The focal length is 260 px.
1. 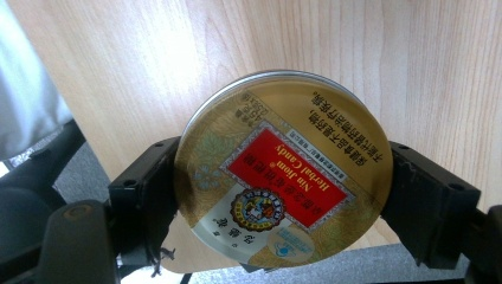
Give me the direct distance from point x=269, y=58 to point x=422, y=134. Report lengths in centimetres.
Roughly 13.9 centimeters
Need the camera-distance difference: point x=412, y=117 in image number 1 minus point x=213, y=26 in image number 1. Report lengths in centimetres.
Roughly 2.9 centimeters
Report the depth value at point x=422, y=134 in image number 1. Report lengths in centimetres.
Roughly 20.8 centimeters
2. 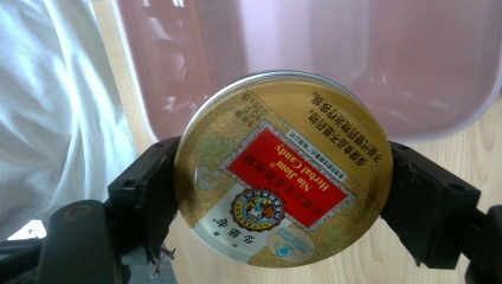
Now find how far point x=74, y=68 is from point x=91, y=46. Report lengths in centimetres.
Roughly 2.8 centimeters
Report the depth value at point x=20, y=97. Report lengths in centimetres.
Roughly 25.2 centimeters
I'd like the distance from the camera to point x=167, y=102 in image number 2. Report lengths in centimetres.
Roughly 24.5 centimeters
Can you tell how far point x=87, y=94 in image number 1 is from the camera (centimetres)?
Roughly 19.4 centimeters
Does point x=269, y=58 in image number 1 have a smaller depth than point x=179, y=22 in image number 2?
Yes
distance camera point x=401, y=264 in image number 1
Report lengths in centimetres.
Roughly 104.1 centimeters
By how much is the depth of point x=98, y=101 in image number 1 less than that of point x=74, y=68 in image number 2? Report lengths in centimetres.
4.2 centimeters
